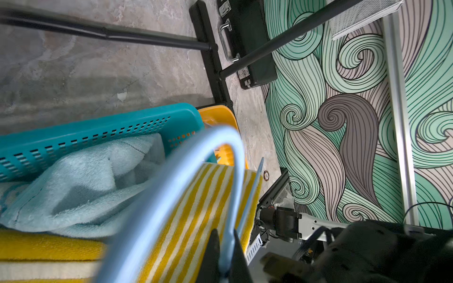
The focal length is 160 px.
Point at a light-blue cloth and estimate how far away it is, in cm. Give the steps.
Pixel: (76, 201)
Endpoints: (72, 152), (96, 237)
Size in pixels = √((96 − 72)² + (237 − 152)²) = 88 px
True size ≈ 9.2 cm
Distance from the camera = focal length × true size ÷ size in pixels = 160 × 9.2 ÷ 88 = 16.7 cm
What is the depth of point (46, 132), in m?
0.16
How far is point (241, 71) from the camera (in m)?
0.56
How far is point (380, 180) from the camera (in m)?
0.58
